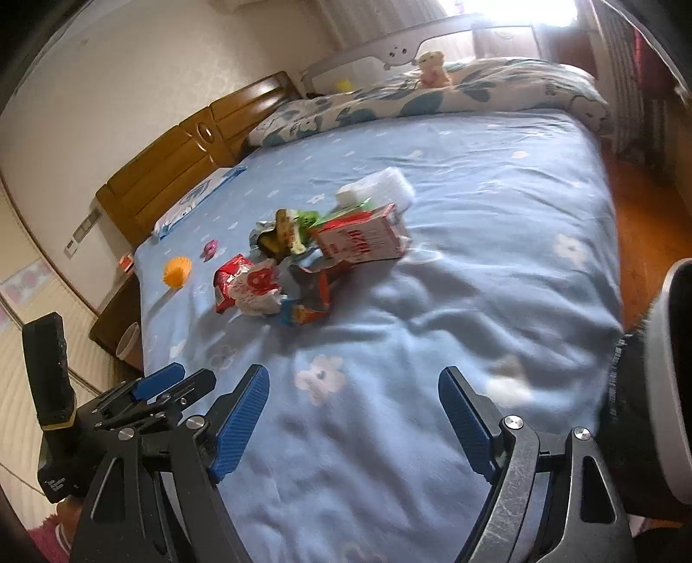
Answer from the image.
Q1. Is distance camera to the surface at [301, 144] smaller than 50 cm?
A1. No.

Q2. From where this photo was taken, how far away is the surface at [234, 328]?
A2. 30.8 cm.

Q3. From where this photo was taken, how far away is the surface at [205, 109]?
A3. 133.9 cm.

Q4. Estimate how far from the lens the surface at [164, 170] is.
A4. 130.0 cm.

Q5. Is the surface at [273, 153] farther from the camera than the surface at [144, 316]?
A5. Yes.

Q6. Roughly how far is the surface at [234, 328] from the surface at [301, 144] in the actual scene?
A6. 114.2 cm.

